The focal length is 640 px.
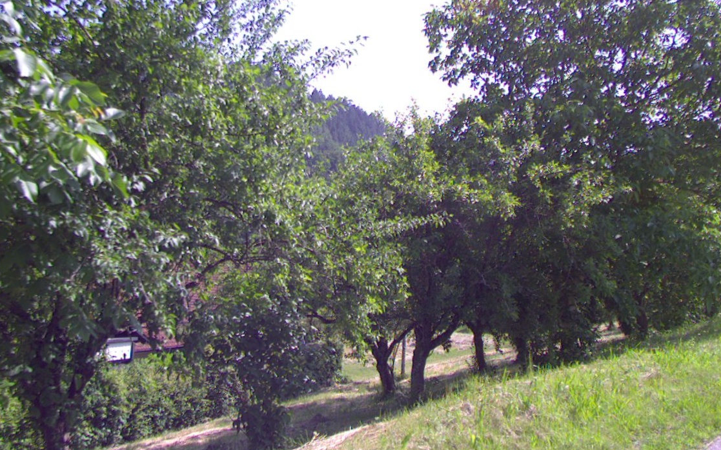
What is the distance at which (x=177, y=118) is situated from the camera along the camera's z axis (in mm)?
5520

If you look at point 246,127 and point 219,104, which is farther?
point 219,104

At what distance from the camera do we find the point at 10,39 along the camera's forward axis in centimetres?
317

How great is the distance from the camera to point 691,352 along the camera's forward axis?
27.3ft

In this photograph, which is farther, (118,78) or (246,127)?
(246,127)

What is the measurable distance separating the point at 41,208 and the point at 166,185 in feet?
4.42

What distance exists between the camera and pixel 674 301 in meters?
19.6

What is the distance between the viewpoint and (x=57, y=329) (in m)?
6.14

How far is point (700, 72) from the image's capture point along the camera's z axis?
37.4ft

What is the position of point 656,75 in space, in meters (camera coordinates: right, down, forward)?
(5.43, -2.67, 12.62)

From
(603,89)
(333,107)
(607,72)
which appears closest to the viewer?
(333,107)

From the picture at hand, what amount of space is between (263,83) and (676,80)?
1001cm

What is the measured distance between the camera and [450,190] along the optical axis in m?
9.17

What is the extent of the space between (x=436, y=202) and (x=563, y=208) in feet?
7.12

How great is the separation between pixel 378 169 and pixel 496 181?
1681 millimetres

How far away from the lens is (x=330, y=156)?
8483 millimetres

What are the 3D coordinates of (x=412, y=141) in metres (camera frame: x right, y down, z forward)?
(0.73, -1.18, 9.58)

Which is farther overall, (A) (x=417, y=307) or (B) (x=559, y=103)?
(A) (x=417, y=307)

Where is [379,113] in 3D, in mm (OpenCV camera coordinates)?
(269, -1680, 10141)

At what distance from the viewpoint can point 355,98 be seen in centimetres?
517

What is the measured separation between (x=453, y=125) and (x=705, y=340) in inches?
190

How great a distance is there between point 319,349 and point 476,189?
25018 mm

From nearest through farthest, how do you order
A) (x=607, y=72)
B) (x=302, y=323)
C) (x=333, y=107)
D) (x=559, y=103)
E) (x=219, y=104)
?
(x=333, y=107) → (x=219, y=104) → (x=302, y=323) → (x=559, y=103) → (x=607, y=72)
